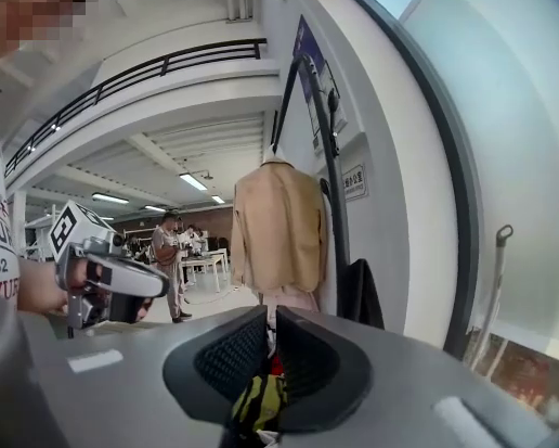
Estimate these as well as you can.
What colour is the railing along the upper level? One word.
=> Black
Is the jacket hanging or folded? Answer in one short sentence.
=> The jacket is hanging up.
Estimate the distance between the camera and the spot near (361, 292). (in m)
=> 0.214 m
Report the point-to-point distance between the pole near (333, 202) and pixel (269, 229). (in m)
=> 0.621 m
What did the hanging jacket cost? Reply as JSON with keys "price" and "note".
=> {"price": null, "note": "The photo doesn't show what the jacket cost, so I can't tell."}
So which is further, pixel (269, 229) or the pole near (333, 202)?
=> Pixel (269, 229)
How far does the camera sit from pixel (151, 180) (m)?
=> 3.681 m
